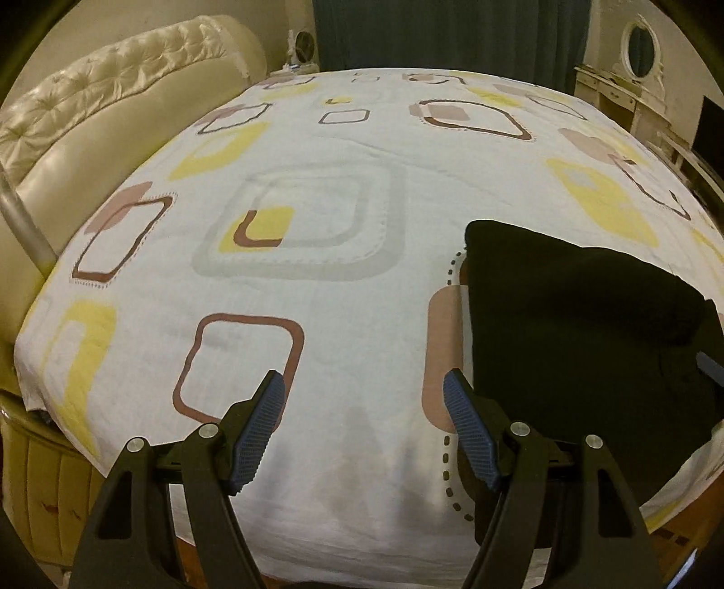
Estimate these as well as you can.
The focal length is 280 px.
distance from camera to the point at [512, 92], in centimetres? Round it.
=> 72 cm
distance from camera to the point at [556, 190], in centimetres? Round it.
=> 30 cm
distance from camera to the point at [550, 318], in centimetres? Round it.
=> 15 cm
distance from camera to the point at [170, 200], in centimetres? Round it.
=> 38 cm
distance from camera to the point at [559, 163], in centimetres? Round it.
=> 36 cm
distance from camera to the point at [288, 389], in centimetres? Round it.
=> 18 cm
